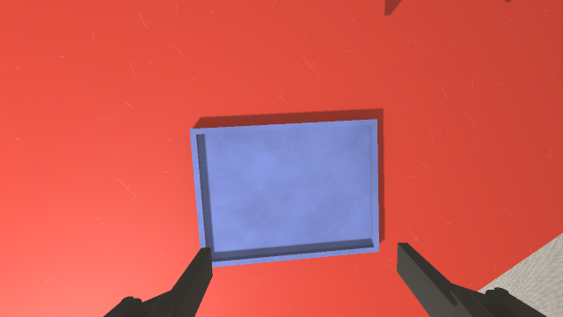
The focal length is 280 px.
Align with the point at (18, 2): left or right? left
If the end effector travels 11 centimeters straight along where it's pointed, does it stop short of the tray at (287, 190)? yes
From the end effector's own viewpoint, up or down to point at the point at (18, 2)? up
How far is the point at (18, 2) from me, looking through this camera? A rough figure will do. 29 centimeters
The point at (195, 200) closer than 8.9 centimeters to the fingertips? no
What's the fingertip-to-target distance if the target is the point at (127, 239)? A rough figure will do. 26 centimeters
